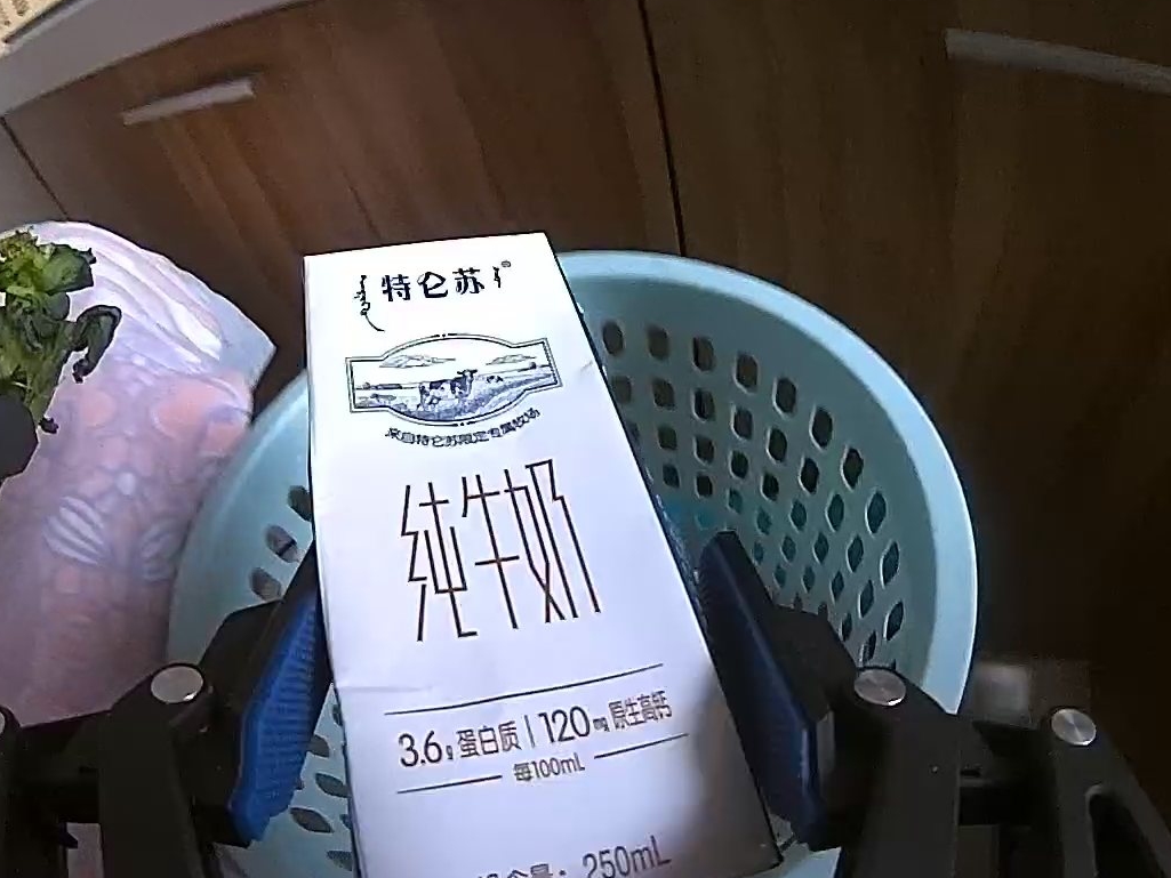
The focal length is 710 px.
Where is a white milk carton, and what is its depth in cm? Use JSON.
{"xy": [544, 751], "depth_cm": 8.2}
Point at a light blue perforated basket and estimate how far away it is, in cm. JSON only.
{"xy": [766, 421], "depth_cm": 28.3}
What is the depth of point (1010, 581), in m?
0.479
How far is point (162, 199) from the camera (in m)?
0.499
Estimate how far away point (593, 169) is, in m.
0.349
